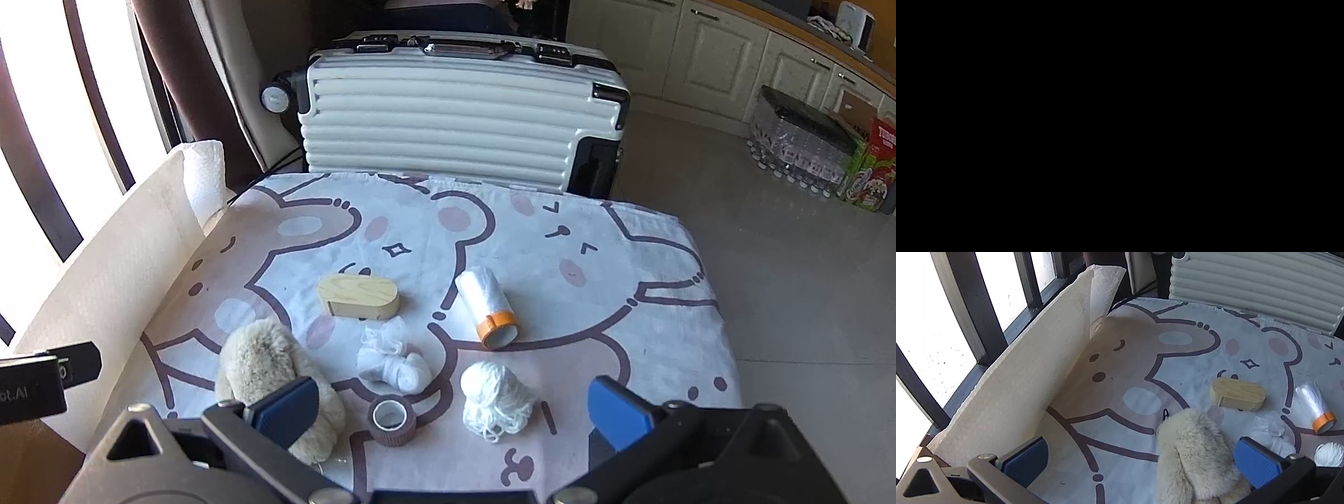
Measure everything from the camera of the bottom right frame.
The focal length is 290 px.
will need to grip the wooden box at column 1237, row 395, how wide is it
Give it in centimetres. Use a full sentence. To fit around the wooden box at column 1237, row 395, the fingers should spread 5.0 centimetres.
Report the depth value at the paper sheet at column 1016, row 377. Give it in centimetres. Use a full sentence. Relative to the camera, the paper sheet at column 1016, row 377 sits at a depth of 34.8 centimetres.
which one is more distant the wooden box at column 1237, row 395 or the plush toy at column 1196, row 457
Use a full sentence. Seen from the camera, of the wooden box at column 1237, row 395 and the plush toy at column 1196, row 457 the further one is the wooden box.
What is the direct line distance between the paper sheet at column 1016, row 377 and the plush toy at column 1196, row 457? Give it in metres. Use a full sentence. Taking depth into account, the paper sheet at column 1016, row 377 and the plush toy at column 1196, row 457 are 0.246 metres apart.
